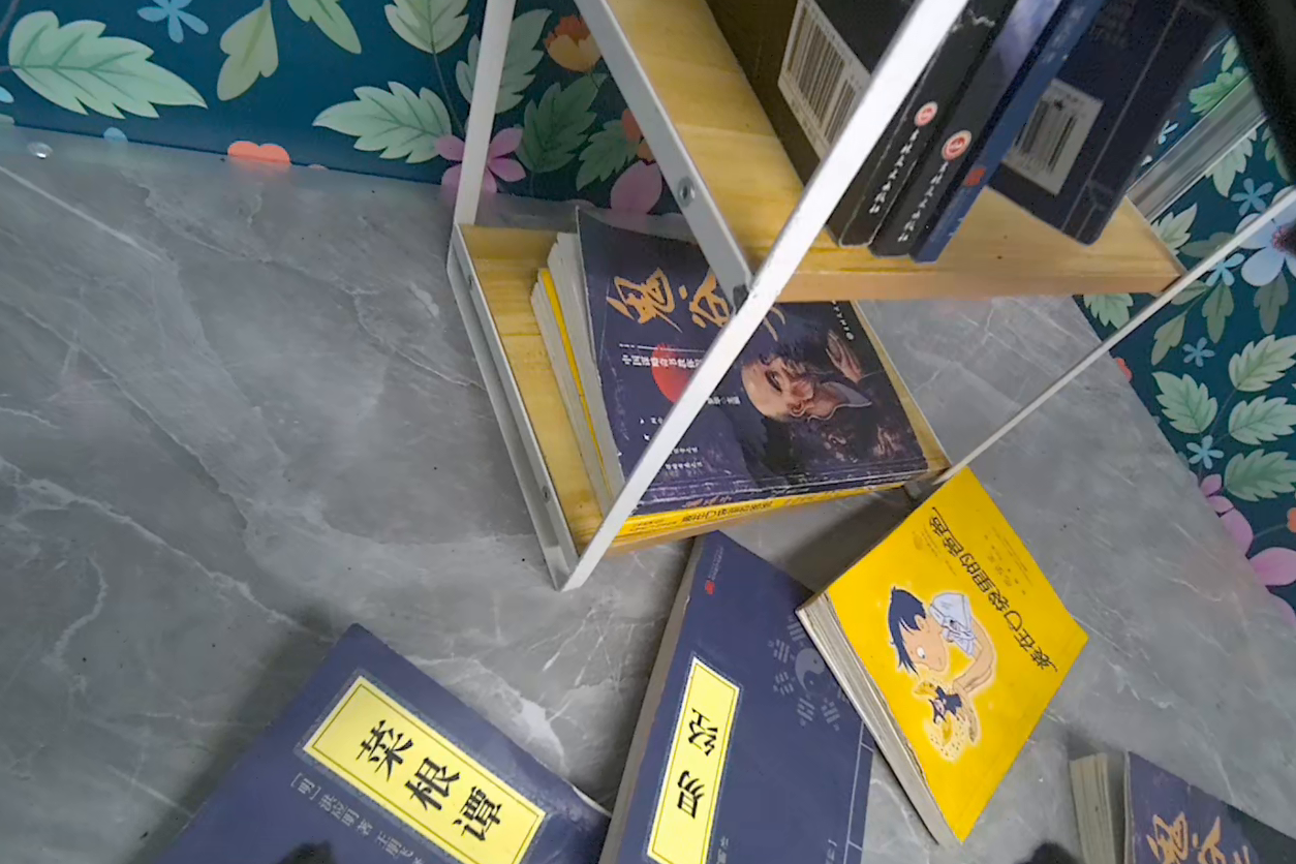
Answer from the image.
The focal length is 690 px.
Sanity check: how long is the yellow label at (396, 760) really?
9.2cm.

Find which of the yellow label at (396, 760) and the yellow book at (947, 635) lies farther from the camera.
The yellow book.

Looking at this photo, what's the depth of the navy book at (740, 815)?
31.8cm.

